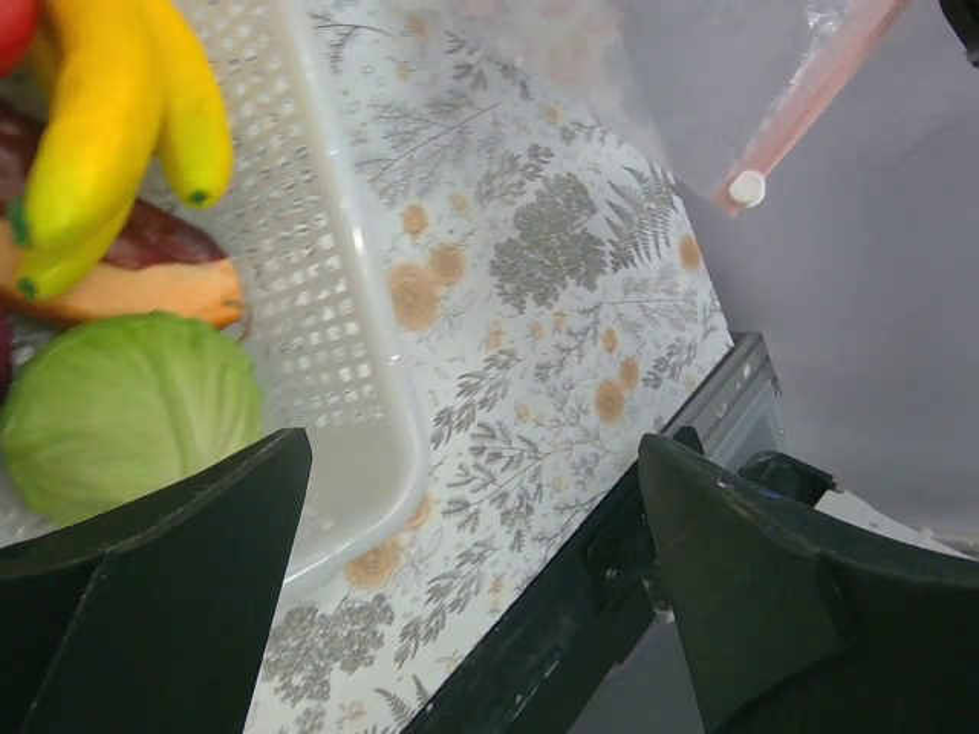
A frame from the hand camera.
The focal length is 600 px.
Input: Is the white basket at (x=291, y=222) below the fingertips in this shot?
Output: no
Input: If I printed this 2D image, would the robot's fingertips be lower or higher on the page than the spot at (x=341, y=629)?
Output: higher
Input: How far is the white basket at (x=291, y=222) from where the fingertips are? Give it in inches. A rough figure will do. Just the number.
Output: 7
